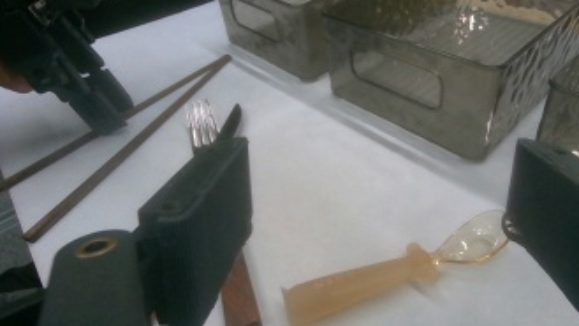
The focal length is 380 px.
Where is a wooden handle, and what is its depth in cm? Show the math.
Position in the image: (321, 296)
Endpoints: (287, 310), (431, 259)
Size in pixels = sqrt((431 - 287)^2 + (310 - 259)^2) = 153 px
Real size ≈ 7.8 cm
Distance = focal length * real size / size in pixels = 380 * 7.8 / 153 = 19.4 cm
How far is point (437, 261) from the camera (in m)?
0.20
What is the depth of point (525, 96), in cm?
27.6
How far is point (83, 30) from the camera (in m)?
0.32
